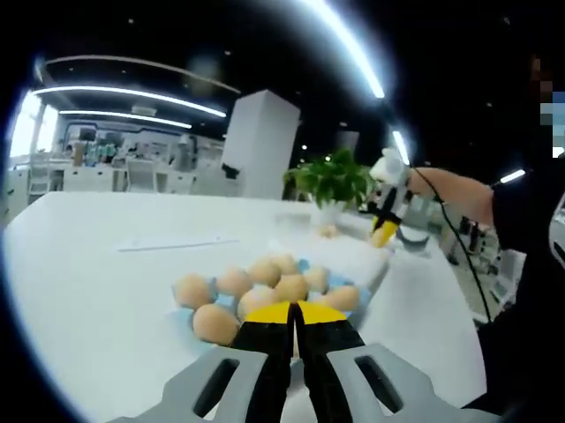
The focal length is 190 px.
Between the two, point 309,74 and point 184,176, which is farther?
point 309,74

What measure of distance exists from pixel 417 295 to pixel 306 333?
1.246 feet

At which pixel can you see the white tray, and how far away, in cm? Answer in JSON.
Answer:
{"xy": [353, 256], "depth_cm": 42.7}

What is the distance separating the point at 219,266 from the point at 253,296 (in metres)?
0.160

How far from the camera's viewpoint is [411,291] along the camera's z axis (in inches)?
13.09

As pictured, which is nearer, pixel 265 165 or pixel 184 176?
pixel 184 176

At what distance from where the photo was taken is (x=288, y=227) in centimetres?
68.4

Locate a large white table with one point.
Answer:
[106,291]

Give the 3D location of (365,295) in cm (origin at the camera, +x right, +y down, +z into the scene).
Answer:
(11.5, 12.5, 25.4)

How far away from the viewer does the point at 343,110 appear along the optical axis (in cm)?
348.0

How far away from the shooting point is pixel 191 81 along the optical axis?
2772mm

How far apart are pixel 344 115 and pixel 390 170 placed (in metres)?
4.055

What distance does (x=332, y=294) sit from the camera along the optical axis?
8.37 inches

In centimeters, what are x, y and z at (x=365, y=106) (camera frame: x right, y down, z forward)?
(147.3, -215.2, 305.5)

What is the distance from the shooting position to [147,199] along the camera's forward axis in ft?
2.016

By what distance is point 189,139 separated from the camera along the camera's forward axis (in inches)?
146.70

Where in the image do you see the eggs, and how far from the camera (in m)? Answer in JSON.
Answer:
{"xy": [265, 291], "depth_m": 0.186}

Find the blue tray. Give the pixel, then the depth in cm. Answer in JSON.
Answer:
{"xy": [183, 310], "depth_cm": 14.4}

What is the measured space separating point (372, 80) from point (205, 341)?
118.04 inches

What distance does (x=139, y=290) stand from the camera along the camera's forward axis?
174mm

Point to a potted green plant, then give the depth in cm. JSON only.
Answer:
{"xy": [331, 181], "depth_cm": 73.6}

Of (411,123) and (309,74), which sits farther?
(411,123)
